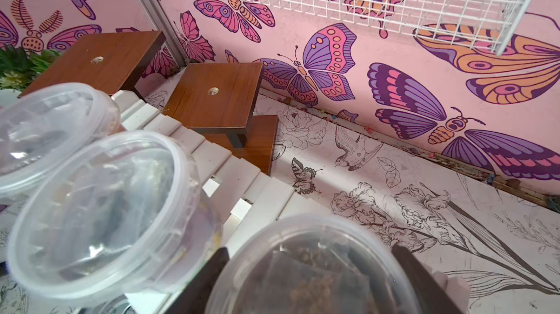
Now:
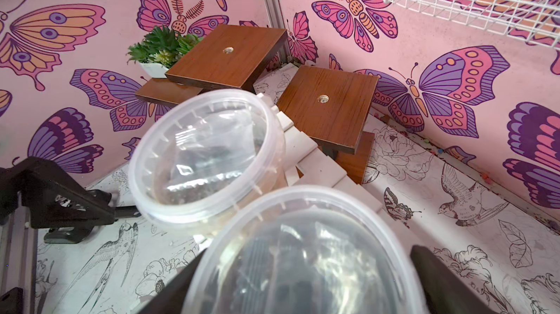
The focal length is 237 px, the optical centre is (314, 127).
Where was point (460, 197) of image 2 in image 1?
[350, 148]
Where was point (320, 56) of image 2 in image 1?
[217, 53]
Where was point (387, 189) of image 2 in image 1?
[293, 159]
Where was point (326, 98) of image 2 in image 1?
[216, 89]
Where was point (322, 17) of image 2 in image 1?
[208, 15]
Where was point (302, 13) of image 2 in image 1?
[187, 13]
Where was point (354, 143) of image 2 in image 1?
[244, 123]
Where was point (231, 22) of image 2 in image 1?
[105, 31]
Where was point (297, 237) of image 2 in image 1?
[115, 167]
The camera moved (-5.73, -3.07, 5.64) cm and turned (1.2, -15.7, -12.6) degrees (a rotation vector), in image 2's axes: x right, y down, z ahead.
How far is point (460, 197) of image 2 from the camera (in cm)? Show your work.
Same point in image 1: (350, 148)
Lens distortion: small
With the camera's turn undone = (350, 148) rotated by (-1.2, 15.7, 12.6) degrees = (414, 170)
Parallax in x = 414 - 460 = -46 px
Pixels from centre = 414 - 314 = 100 px
Depth = (focal length * move right - pixels from centre * move ahead) / parallax = (237 * (-5.73) - 100 * 5.64) / (-46) = (-1358.01 - 564) / (-46) = -1922.01 / (-46) = 41.8 cm
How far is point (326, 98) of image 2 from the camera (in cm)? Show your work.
Same point in image 1: (216, 89)
Lens distortion: small
With the camera's turn undone = (216, 89) rotated by (-1.2, 15.7, 12.6) degrees = (295, 84)
Parallax in x = 295 - 326 = -31 px
Pixels from centre = 295 - 314 = -19 px
Depth = (focal length * move right - pixels from centre * move ahead) / parallax = (237 * (-5.73) - (-19) * 5.64) / (-31) = (-1358.01 - (-107.16)) / (-31) = -1250.85 / (-31) = 40.3 cm
